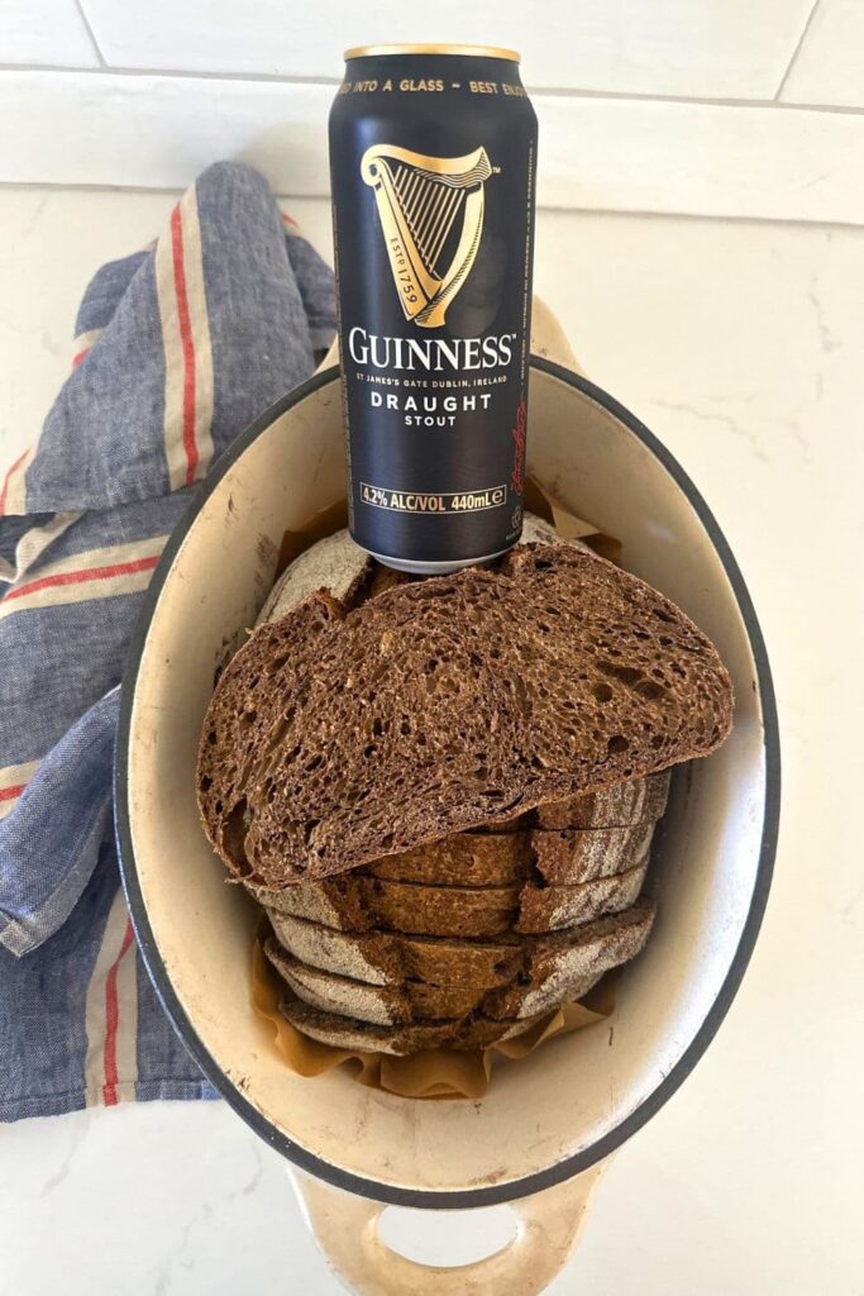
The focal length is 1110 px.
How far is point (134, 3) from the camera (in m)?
0.43
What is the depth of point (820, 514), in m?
0.53
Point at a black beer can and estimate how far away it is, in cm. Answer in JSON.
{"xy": [435, 299], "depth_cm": 33.1}
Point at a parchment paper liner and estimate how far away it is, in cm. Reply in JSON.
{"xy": [433, 1059], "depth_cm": 42.1}
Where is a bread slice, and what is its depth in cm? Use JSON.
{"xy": [447, 711], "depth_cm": 35.9}
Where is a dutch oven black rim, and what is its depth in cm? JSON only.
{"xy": [743, 946], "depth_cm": 36.8}
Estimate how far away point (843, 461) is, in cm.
52.1
